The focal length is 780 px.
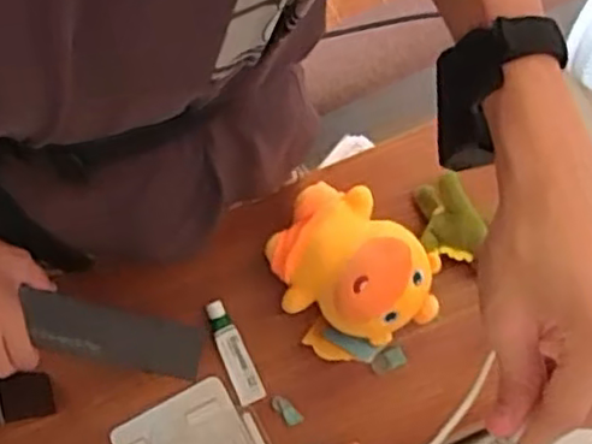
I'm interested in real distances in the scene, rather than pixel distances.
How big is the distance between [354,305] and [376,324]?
0.125 ft

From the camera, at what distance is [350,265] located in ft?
2.596

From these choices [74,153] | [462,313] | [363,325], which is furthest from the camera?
[462,313]

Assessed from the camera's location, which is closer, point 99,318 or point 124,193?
point 124,193

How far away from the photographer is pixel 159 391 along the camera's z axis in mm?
849

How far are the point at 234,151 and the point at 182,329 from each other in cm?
26.7

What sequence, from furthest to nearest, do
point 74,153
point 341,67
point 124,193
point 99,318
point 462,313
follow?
point 341,67, point 462,313, point 99,318, point 124,193, point 74,153

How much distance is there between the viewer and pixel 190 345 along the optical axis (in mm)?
780

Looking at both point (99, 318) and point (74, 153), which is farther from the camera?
point (99, 318)

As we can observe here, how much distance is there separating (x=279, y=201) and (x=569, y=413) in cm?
63.5

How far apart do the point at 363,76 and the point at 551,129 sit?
89.0cm

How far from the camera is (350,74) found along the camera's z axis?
125.6cm

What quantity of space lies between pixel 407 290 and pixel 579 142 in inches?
16.85

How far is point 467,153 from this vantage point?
0.462 metres

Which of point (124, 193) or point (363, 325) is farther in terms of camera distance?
point (363, 325)

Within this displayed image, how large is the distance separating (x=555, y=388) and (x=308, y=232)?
18.31 inches

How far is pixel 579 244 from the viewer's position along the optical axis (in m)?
0.370

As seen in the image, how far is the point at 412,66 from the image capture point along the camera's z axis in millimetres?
1273

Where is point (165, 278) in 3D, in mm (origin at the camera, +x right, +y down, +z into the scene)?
(-146, 63, 865)

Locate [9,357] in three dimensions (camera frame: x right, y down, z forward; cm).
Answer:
(-24.1, 11.4, 63.9)

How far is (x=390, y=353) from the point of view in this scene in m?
0.882

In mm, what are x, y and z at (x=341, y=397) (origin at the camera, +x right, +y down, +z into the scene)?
(50, 195, 877)

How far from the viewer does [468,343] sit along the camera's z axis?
2.937 feet
